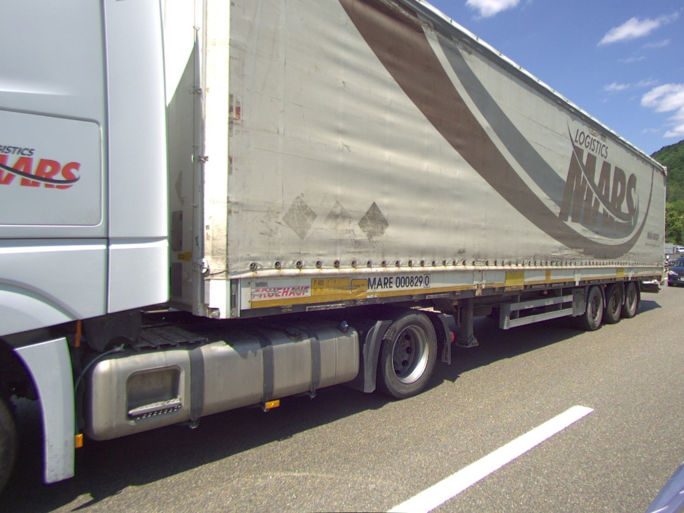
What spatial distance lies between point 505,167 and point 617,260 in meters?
4.99

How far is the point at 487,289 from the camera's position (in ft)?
17.5

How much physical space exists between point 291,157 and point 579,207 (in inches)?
240

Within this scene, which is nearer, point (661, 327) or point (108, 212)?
point (108, 212)

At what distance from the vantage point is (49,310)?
2386 millimetres

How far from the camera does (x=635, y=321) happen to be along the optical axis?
9.10 meters

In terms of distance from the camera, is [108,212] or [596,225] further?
[596,225]

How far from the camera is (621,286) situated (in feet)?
30.4

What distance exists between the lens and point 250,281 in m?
3.15

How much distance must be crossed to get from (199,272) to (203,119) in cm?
121

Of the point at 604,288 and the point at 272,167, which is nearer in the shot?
the point at 272,167

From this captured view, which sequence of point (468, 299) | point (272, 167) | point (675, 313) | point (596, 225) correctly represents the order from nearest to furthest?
point (272, 167) → point (468, 299) → point (596, 225) → point (675, 313)

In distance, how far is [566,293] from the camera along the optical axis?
7580 mm

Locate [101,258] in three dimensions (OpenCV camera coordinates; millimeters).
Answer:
(-1439, 10, 2590)

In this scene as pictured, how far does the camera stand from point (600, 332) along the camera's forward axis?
7.85 m

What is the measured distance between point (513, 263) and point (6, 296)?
211 inches

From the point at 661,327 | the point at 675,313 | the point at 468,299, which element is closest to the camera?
the point at 468,299

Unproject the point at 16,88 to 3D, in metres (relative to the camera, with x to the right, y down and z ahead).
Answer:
(-1.73, -0.86, 2.31)

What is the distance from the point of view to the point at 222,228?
3170mm

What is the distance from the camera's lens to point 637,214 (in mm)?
9695

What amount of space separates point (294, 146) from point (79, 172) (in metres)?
1.48

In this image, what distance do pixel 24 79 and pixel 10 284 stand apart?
107 cm

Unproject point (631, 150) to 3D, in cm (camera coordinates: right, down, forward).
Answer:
(655, -232, 936)
